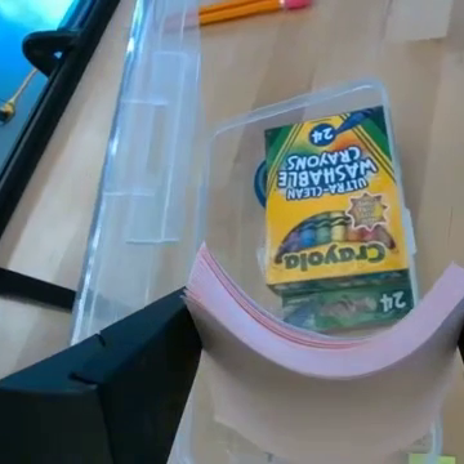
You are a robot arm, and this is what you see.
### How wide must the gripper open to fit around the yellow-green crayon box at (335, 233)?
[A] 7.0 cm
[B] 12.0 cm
A

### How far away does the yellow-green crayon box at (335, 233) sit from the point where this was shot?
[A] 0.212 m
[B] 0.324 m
A

